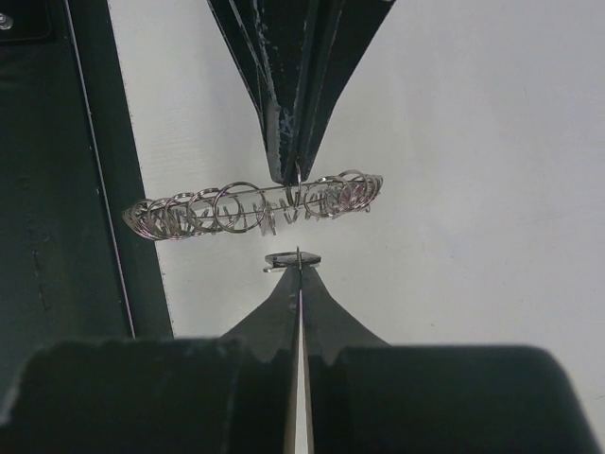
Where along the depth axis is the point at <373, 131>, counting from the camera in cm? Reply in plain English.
The camera is 39 centimetres from the point at <373, 131>.
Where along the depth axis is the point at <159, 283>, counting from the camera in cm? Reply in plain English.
The camera is 34 centimetres from the point at <159, 283>.
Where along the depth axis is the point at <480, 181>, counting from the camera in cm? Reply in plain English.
The camera is 42 centimetres from the point at <480, 181>.
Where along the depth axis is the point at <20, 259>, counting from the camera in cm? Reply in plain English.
The camera is 31 centimetres from the point at <20, 259>.
